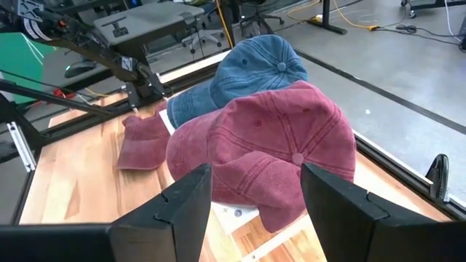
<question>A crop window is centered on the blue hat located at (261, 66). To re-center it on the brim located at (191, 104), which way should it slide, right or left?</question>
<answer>left</answer>
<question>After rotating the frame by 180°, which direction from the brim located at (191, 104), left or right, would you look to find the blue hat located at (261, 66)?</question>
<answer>left</answer>
